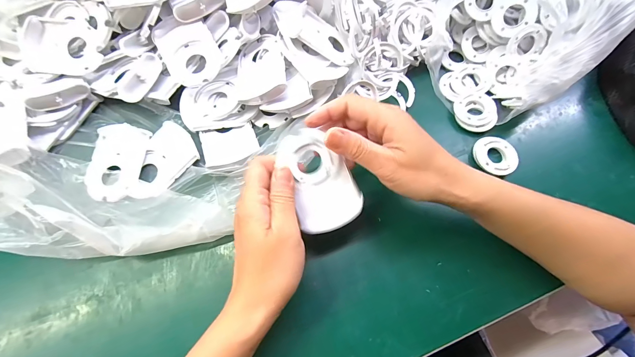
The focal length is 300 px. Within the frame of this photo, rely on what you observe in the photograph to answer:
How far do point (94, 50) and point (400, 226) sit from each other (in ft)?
1.241

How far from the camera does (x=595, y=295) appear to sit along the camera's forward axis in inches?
9.90

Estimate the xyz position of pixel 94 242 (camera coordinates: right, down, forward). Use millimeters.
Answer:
(-196, 57, 260)

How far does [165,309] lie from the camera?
0.269 m

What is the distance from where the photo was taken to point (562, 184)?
0.323 m

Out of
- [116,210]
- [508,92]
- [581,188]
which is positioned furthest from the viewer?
[508,92]

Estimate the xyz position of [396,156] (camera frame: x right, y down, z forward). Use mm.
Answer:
(60, -17, 224)

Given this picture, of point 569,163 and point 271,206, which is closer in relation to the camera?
point 271,206

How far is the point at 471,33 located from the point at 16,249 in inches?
20.55

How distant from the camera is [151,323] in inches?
10.40

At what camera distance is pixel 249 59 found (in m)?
0.339

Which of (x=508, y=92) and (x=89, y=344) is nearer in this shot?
(x=89, y=344)

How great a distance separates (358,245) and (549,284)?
17.7 centimetres

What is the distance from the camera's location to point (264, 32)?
1.097 feet

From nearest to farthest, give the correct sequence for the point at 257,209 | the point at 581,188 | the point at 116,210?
the point at 257,209
the point at 116,210
the point at 581,188

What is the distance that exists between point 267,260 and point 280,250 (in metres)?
0.011

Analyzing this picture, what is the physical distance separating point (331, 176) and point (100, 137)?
0.870ft

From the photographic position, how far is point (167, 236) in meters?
0.268

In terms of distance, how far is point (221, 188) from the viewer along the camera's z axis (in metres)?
0.305

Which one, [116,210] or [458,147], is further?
[458,147]

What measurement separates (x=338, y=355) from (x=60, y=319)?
9.83 inches

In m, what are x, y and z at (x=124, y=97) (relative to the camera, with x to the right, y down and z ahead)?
(-0.203, -0.085, 0.311)

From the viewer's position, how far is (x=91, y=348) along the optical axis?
25.6 centimetres
